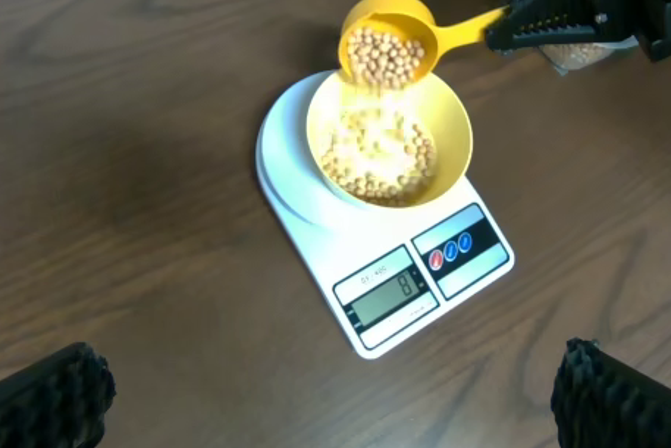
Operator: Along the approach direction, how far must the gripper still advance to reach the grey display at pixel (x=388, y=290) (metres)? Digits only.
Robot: 0.228
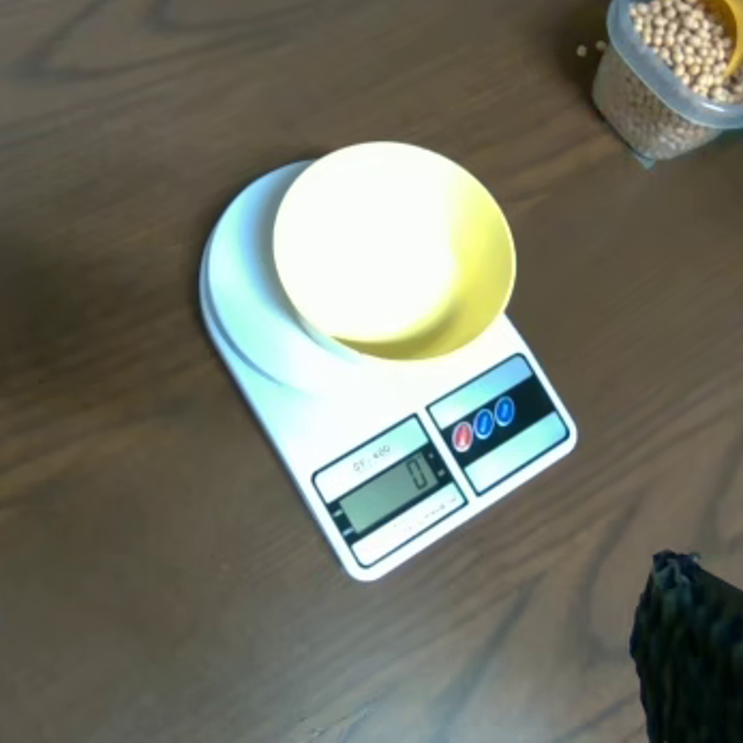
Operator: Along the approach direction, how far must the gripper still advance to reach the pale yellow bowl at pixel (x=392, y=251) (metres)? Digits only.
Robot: 0.301
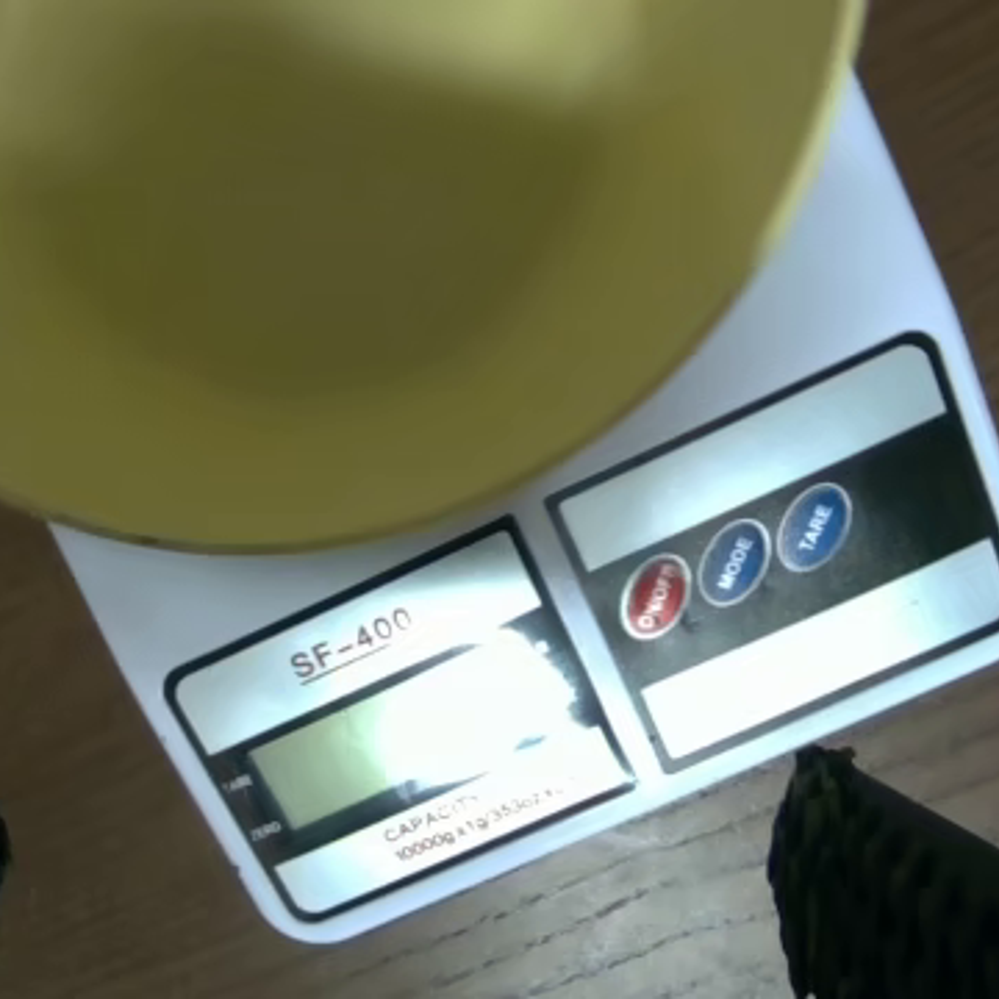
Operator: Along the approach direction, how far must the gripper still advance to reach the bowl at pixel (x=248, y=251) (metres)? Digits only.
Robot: 0.064
